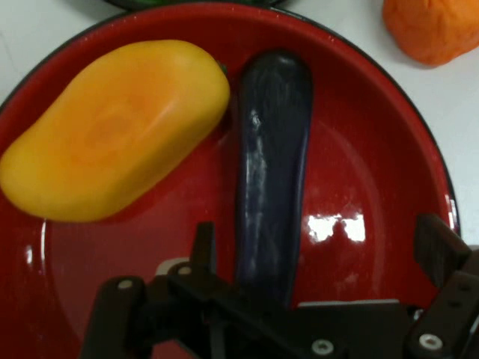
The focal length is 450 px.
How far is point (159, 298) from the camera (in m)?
0.128
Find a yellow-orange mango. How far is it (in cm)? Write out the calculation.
Location: (113, 134)
Opposite edges: (32, 215), (199, 48)
Size in the image = √((199 - 32)² + (215 - 48)²) = 236 px
True size ≈ 11.0 cm
Depth = focal length · true size / size in the image = 450 · 11.0 / 236 = 21.0 cm
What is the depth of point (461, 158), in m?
0.245
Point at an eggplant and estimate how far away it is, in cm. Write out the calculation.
Location: (273, 149)
Opposite edges: (239, 177), (303, 178)
Size in the image = √((303 - 239)² + (178 - 177)²) = 64 px
True size ≈ 3.2 cm
Depth = focal length · true size / size in the image = 450 · 3.2 / 64 = 22.5 cm
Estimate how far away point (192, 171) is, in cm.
24.6
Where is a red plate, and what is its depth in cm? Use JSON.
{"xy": [374, 149], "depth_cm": 23.7}
